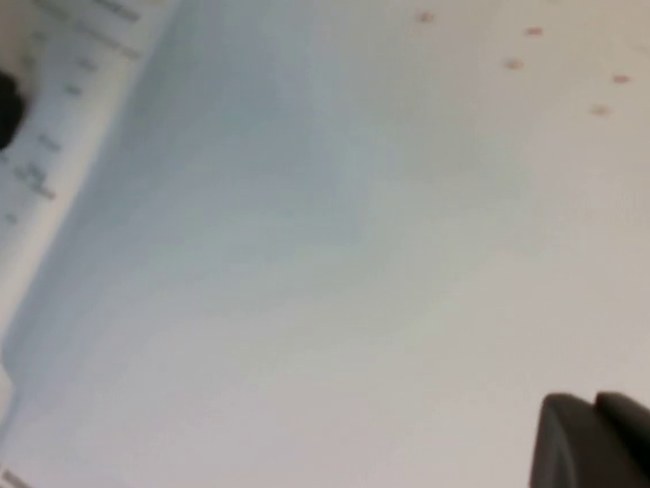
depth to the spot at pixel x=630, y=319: 19 cm
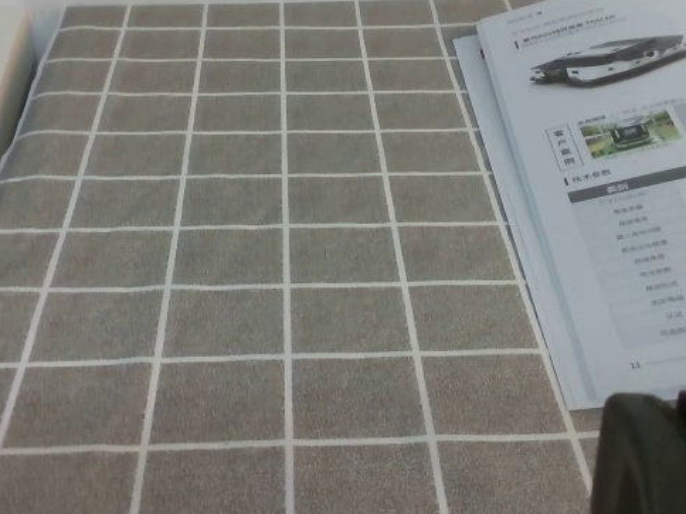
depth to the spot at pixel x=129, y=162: 42 cm
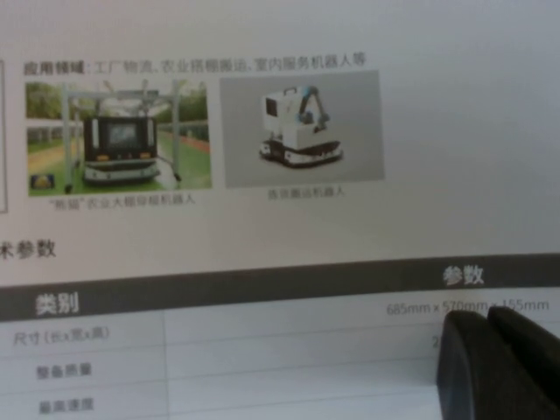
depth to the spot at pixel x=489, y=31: 12 cm
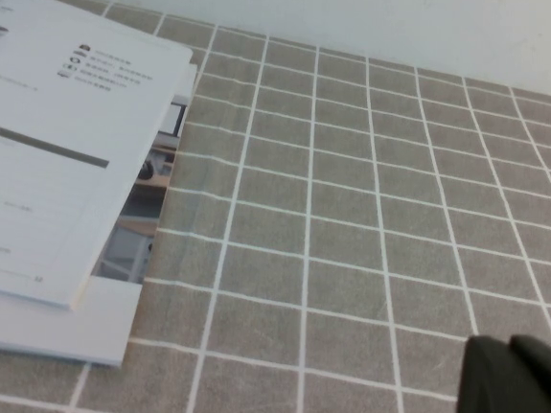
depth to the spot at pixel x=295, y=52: 55 cm
